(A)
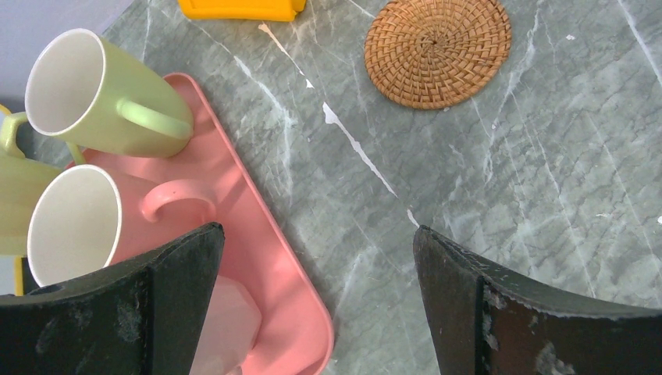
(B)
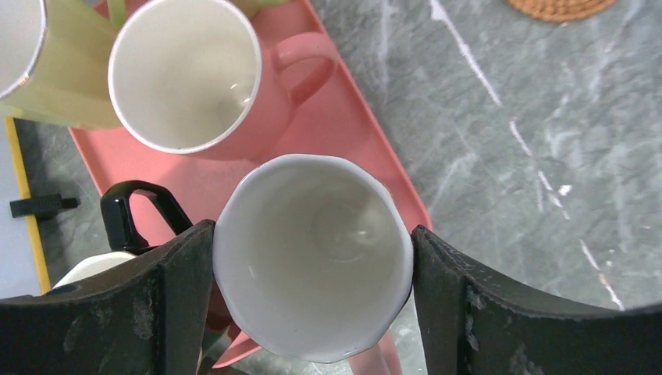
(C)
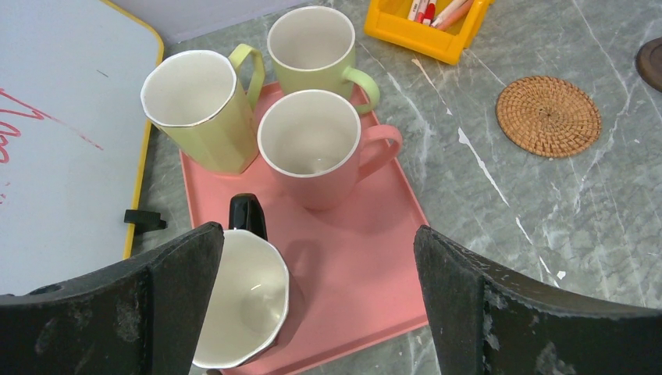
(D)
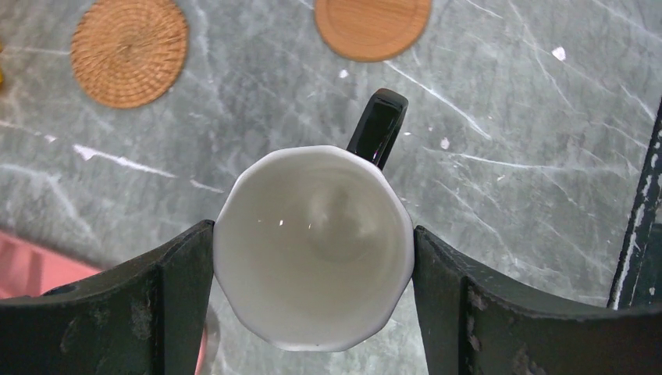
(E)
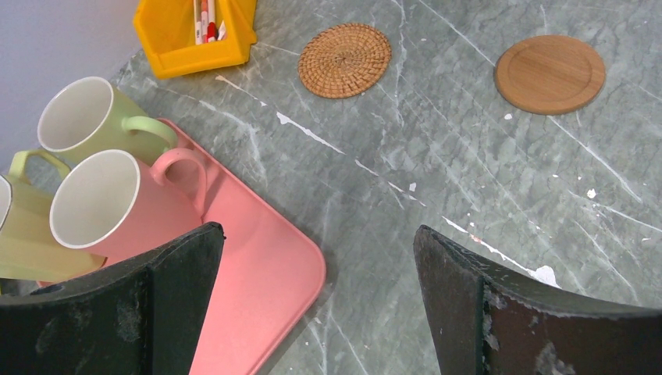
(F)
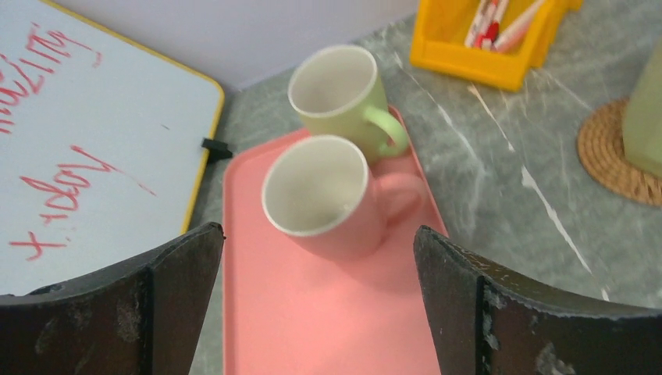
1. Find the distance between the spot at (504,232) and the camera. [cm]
28.2
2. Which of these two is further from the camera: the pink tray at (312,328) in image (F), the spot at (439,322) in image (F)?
pink tray at (312,328) in image (F)
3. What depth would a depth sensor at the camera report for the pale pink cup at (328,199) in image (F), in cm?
30.0
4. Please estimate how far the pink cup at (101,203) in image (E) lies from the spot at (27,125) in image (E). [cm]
27.7
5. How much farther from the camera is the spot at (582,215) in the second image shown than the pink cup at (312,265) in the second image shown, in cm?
6.8
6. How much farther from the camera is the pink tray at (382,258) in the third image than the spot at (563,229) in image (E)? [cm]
5.6
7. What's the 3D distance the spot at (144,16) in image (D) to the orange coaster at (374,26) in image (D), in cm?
19.6
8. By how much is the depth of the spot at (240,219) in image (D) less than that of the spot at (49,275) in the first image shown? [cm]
7.6
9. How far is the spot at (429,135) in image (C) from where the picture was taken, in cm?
37.5
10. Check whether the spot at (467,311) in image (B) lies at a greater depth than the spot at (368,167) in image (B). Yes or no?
No
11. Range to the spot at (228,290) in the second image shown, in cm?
13.5
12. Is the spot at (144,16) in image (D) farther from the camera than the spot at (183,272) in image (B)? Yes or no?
Yes
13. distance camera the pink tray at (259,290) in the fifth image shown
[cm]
30.4
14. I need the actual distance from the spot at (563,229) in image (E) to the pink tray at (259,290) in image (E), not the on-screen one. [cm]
26.0
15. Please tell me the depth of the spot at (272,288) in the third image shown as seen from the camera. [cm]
30.5
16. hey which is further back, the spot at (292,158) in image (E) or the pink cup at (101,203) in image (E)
spot at (292,158) in image (E)
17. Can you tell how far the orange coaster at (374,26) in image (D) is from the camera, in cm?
25.9
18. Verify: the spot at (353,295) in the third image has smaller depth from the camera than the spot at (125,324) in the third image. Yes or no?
No
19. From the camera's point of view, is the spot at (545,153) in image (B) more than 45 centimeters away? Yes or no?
No
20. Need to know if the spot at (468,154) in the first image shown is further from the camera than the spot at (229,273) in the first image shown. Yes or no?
No
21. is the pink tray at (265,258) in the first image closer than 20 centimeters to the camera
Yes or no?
No
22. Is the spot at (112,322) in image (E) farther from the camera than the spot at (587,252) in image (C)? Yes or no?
No
